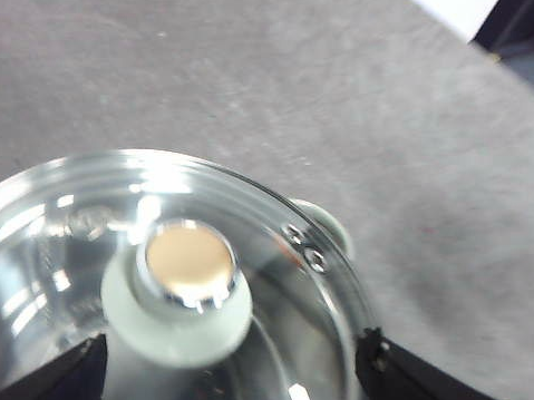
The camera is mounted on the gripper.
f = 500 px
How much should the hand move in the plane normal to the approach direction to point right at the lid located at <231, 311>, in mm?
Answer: 1 millimeter to the left and 40 millimeters down
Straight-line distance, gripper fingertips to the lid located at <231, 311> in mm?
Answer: 103 millimeters
